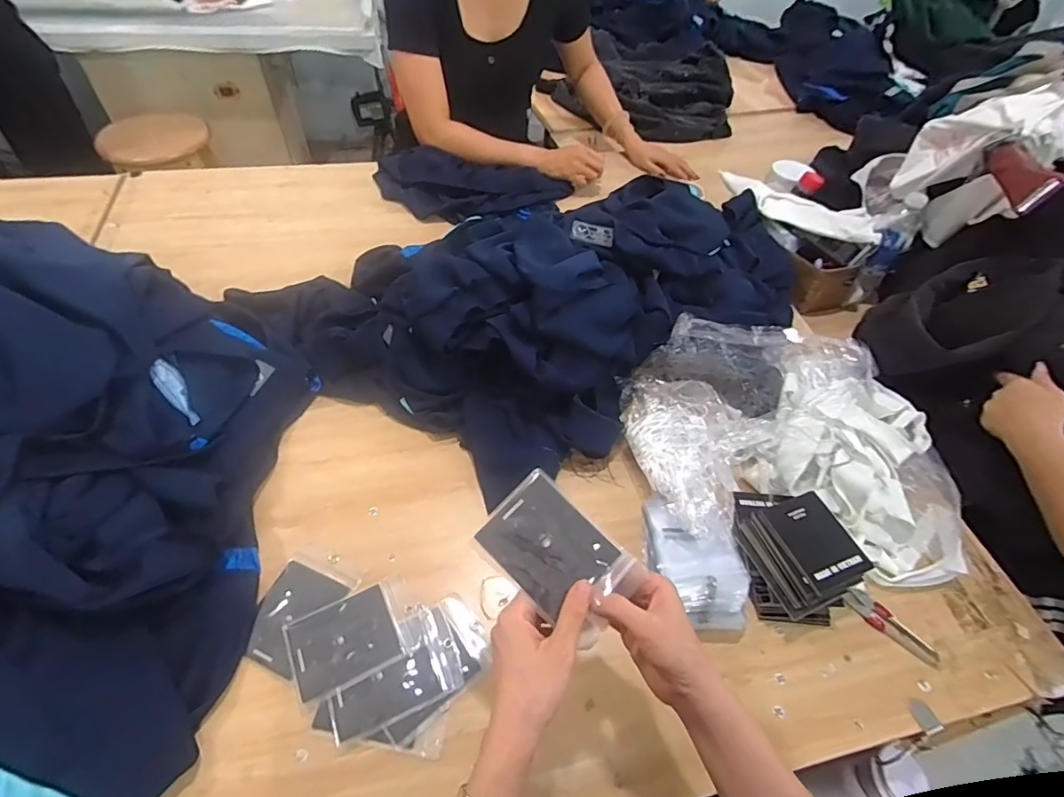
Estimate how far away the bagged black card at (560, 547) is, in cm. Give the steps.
Edges: (516, 487), (631, 597)
Actual size ≈ 13.2 cm
Apparent size = √((631 − 516)² + (597 − 487)²) = 159 px
Focal length ≈ 500 px
Depth = focal length × actual size ÷ apparent size = 500 × 13.2 ÷ 159 = 41.5 cm
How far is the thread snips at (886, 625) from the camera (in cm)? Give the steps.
Edges: (849, 589), (935, 667)
Actual size ≈ 13.0 cm
Apparent size = √((935 − 849)² + (667 − 589)²) = 116 px
Depth = focal length × actual size ÷ apparent size = 500 × 13.0 ÷ 116 = 56.0 cm
